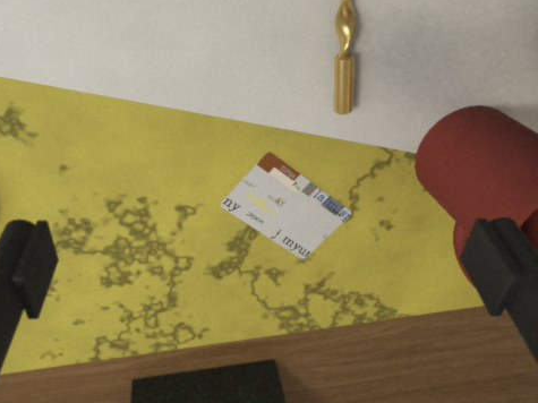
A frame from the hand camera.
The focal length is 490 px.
Looking down the gripper's axis, the fingertips are behind the drill bit seen at (x=344, y=54) by 195 mm.
For the fingers to line up with the drill bit seen at (x=344, y=54), the hand should shift 67 mm to the right.
The straight-line distance between the gripper tips and the mug seen at (x=481, y=171) is 222 mm.
